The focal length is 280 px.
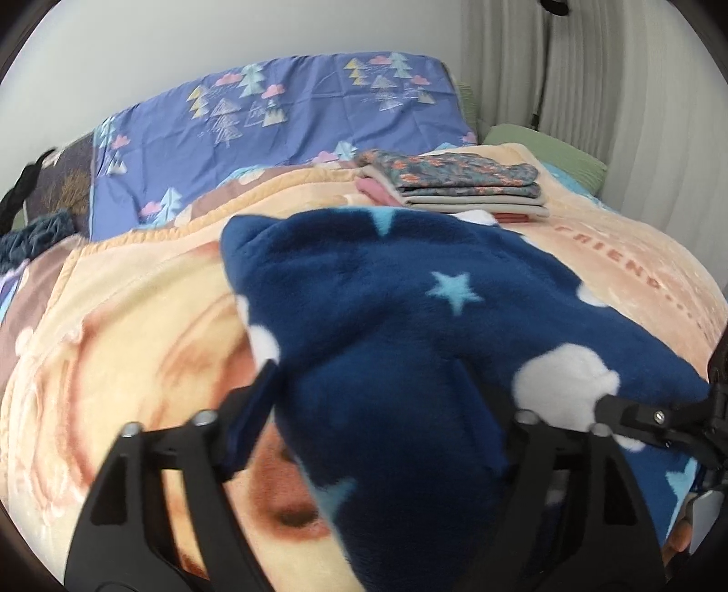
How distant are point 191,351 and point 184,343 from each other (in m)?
0.014

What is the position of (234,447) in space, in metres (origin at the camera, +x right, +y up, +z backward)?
(-0.036, -0.043, -0.062)

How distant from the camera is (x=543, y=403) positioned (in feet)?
0.298

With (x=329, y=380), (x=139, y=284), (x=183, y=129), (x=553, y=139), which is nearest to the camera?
(x=329, y=380)

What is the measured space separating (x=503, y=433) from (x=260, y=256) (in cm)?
14.7

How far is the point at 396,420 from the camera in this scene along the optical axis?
0.093 meters

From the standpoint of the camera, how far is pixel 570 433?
61 millimetres

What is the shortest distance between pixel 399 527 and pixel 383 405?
0.048 meters

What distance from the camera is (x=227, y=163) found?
2.488 feet

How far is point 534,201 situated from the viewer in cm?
32.0

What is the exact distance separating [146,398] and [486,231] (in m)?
0.283

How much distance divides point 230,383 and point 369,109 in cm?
102.1

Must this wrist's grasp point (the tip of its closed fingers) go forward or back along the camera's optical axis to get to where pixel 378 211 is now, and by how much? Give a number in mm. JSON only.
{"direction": "forward", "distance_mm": 38}

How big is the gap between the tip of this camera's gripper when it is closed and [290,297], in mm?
48

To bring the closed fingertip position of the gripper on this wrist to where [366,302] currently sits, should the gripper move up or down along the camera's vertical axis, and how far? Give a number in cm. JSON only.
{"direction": "up", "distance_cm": 2.9}

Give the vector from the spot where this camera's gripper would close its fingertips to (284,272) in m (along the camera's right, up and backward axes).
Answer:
(-0.042, 0.044, -0.015)

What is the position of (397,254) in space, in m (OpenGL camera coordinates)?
(0.018, 0.020, -0.154)

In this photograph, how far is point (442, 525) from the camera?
0.067 metres

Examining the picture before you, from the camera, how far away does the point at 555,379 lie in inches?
3.79

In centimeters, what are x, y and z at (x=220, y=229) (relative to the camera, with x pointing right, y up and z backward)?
(-26.9, 11.3, -46.6)

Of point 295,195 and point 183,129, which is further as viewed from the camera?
point 183,129

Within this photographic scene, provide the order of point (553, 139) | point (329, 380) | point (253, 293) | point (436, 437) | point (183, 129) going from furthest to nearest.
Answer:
1. point (553, 139)
2. point (183, 129)
3. point (253, 293)
4. point (329, 380)
5. point (436, 437)

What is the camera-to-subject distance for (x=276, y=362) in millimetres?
114

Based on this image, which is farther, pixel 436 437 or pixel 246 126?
pixel 246 126

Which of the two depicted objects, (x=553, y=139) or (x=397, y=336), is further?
(x=553, y=139)

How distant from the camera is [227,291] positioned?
250 mm

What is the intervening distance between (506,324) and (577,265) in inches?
8.88
